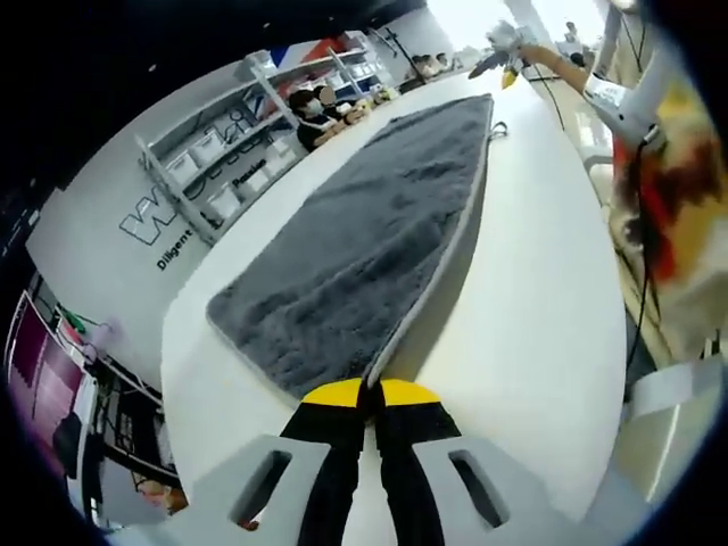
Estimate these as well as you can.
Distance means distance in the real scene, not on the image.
Going straight from the spot at [226, 188] to the spot at [548, 364] covers 248.8 cm.
The spot at [294, 381] lies at roughly 15.3 cm from the camera.
The range from the camera to the spot at [223, 272] is 48.6 cm.
For the spot at [383, 173] versus the spot at [226, 188], closer to the camera is the spot at [383, 173].
The distance from the camera to the spot at [386, 423] is 7.4 cm.
The actual distance between the spot at [223, 272] and the spot at [294, 381] is close to 44.3 cm.
The spot at [383, 173] and the spot at [386, 423] are 31.7 cm apart.
